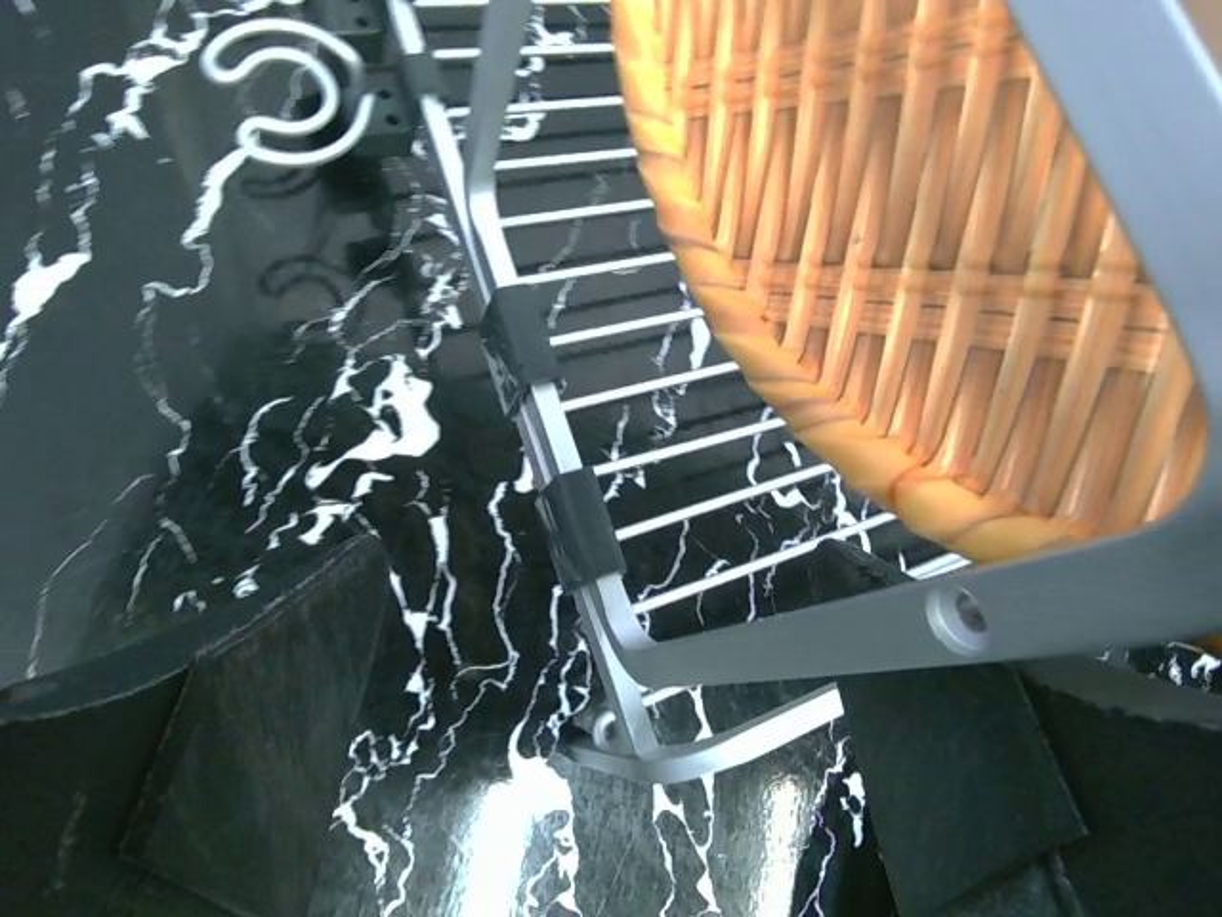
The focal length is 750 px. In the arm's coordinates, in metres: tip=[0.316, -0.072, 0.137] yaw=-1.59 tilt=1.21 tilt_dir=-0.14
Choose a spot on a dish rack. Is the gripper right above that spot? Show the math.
Dish rack: pixel (642, 669)
Where the gripper would land: (492, 626)
Error right in the image ≈ 0.026 m
Error up in the image ≈ -0.017 m
Image right, in the arm's axes = (cos(yaw), sin(yaw)) = (cos(-1.59), sin(-1.59)) = (-0.019, -1.000)
Image up, in the arm's axes = (-sin(yaw), cos(yaw)) = (1.000, -0.019)
Move = error right × image right + error up × image up = 0.026 × (-0.019, -1.000) + (-0.017) × (1.000, -0.019) = (-0.017, -0.026) m
New position = tip + move = (0.316, -0.072) + (-0.017, -0.026) = (0.299, -0.098) m
Distance to move = √((-0.017)² + (-0.026)²) = 0.031 m
Lined up (within 0.02 m)? 0.031 ≥ 0.02, so no
